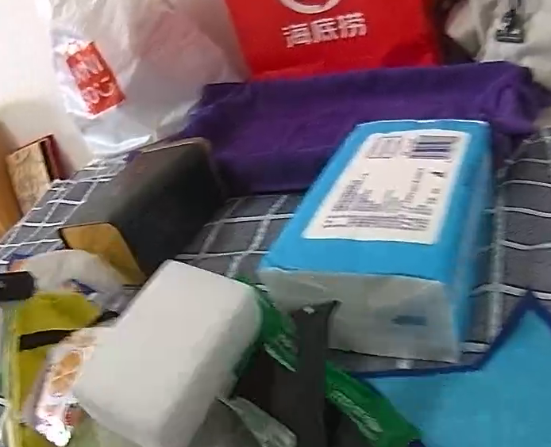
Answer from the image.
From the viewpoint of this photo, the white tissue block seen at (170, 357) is 193 millimeters away.
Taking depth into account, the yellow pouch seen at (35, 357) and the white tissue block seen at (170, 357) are 116 millimeters apart.
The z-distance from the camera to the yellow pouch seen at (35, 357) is 253 millimeters.
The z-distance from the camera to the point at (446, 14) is 514 millimeters.
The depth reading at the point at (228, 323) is 207 millimeters.
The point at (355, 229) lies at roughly 227 millimeters from the camera.
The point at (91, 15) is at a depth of 532 millimeters.
